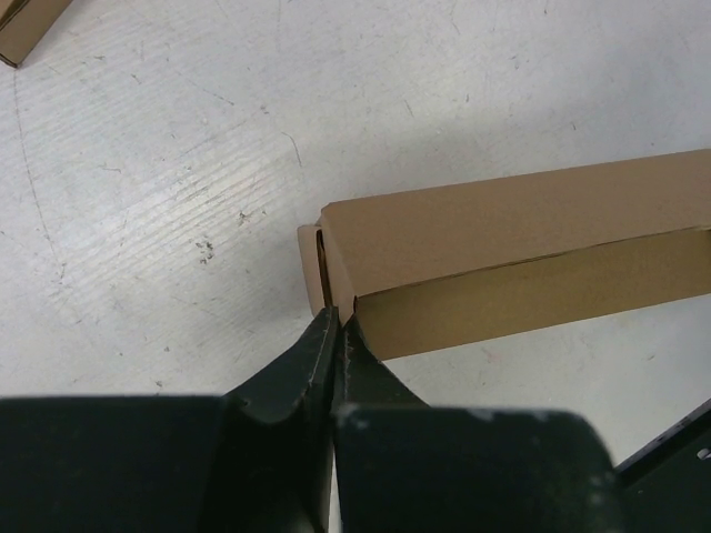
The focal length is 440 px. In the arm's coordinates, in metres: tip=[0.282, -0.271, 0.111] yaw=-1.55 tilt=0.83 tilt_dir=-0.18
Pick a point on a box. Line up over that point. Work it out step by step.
Box: at (452, 265)
Spot straight below the gripper: (310, 290)
Gap right in the image ≈ 0.031 m
Gap up in the image ≈ 0.020 m
Image right, in the arm's axes = (cos(yaw), sin(yaw)) = (cos(-1.55), sin(-1.55)) = (0.021, -1.000)
Image up, in the arm's axes = (-sin(yaw), cos(yaw)) = (1.000, 0.021)
Move = gap right × image right + gap up × image up = 0.031 × (0.021, -1.000) + 0.020 × (1.000, 0.021) = (0.021, -0.031) m
Goal = tip + move = (0.282, -0.271) + (0.021, -0.031) = (0.303, -0.302) m
Length of the move = √(0.021² + (-0.031)²) = 0.037 m
Lined up before moving (within 0.02 m)? 0.037 ≥ 0.02, so no
